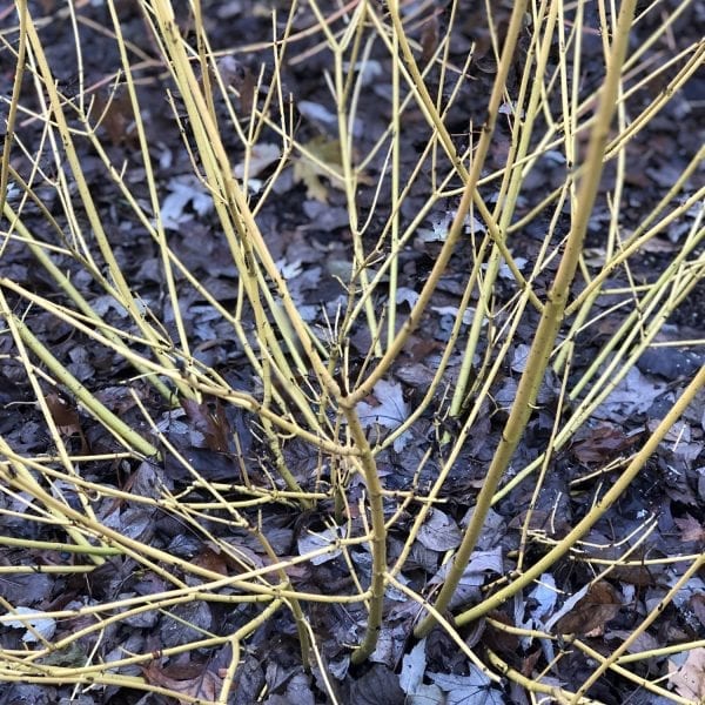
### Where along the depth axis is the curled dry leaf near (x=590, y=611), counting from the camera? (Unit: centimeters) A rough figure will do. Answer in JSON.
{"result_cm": 121}

